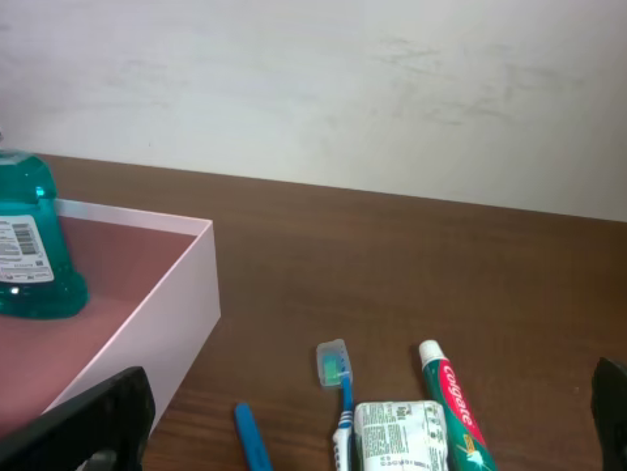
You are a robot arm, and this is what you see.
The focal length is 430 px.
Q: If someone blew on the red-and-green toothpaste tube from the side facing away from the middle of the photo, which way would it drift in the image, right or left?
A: left
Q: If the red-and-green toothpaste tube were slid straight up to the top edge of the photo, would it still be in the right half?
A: yes
